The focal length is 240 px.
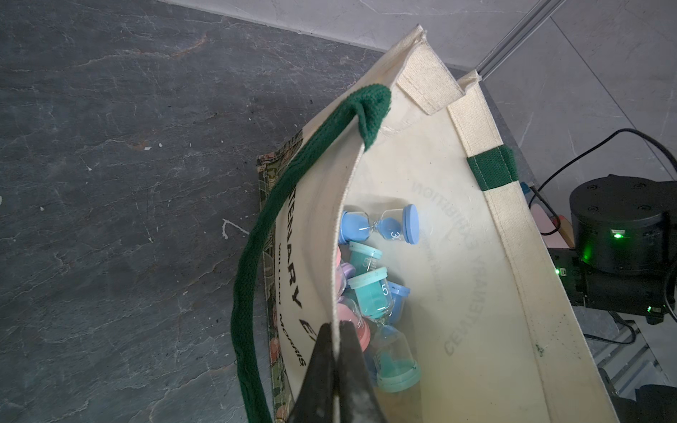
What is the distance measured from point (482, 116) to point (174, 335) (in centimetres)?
36.4

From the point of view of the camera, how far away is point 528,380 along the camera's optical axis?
8.16 inches

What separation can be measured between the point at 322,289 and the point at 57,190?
33.4 centimetres

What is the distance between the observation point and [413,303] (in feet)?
0.94

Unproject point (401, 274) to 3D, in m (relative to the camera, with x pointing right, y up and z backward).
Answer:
(0.078, -0.072, -0.301)

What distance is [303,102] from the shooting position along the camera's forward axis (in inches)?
17.21

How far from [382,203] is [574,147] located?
653mm

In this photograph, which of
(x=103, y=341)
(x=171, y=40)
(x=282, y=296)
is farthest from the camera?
(x=171, y=40)

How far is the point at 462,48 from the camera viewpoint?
679 millimetres

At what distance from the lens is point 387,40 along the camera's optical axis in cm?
58.4

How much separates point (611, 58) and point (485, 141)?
64.0 cm

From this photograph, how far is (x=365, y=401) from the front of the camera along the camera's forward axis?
0.06 m

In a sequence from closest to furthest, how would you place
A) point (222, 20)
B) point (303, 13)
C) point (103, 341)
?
1. point (103, 341)
2. point (222, 20)
3. point (303, 13)

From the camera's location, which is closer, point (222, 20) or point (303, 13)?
point (222, 20)

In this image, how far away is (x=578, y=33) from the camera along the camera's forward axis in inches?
22.88

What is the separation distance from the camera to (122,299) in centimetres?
24.3

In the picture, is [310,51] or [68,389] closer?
[68,389]

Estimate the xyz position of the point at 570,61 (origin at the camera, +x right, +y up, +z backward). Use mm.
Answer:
(585, 354, -602)

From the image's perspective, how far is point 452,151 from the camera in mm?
245

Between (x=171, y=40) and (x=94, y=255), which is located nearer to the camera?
(x=94, y=255)

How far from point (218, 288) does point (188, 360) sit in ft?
0.23

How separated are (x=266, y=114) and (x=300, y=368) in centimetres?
36.9

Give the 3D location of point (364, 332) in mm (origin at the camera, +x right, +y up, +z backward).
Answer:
(28, -120, -259)
